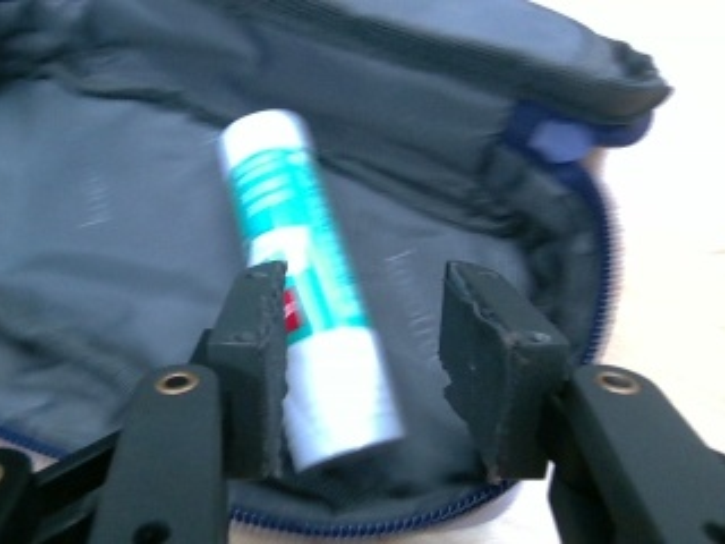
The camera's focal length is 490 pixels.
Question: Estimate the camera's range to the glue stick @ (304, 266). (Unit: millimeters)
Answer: Roughly 107 mm from the viewpoint.

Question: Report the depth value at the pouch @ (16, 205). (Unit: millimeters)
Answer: Around 144 mm.

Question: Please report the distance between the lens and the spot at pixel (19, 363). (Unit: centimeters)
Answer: Close to 11.7 cm.

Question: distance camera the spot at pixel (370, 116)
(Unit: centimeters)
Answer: Maybe 15.3 cm.

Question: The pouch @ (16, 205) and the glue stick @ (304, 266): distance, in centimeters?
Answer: The distance is about 10.4 cm.

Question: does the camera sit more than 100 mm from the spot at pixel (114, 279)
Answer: yes

